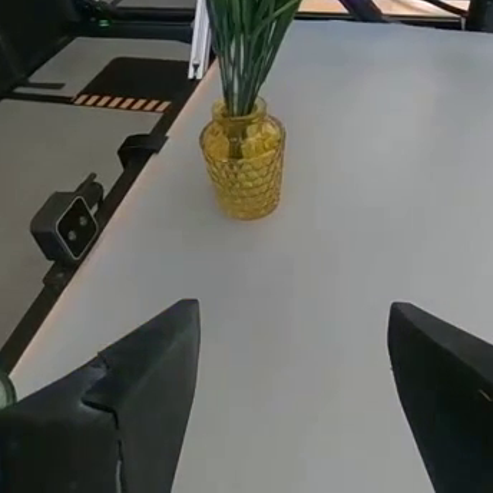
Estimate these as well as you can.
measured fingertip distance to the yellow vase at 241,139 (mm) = 292
